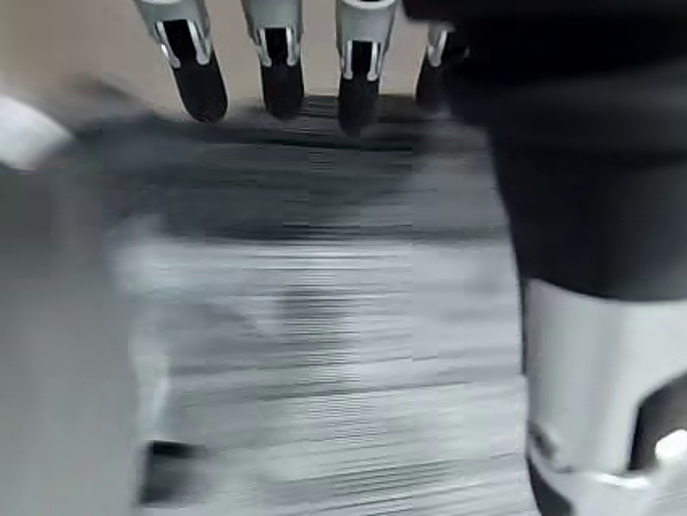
[request] camera to the spot at pixel (214, 359) distance pls
(in centimeters)
[reply] approximately 65.9 cm
[request] nearer the camera? the spot at pixel (519, 364) or the spot at pixel (448, 91)
[reply] the spot at pixel (448, 91)
[request] Which is nearer to us in this shot, the spot at pixel (374, 471) or the spot at pixel (286, 41)?
[reply] the spot at pixel (286, 41)
[request] Give the depth of the spot at pixel (500, 439) relative to the camera. (in centimeters)
[reply] approximately 79.8 cm
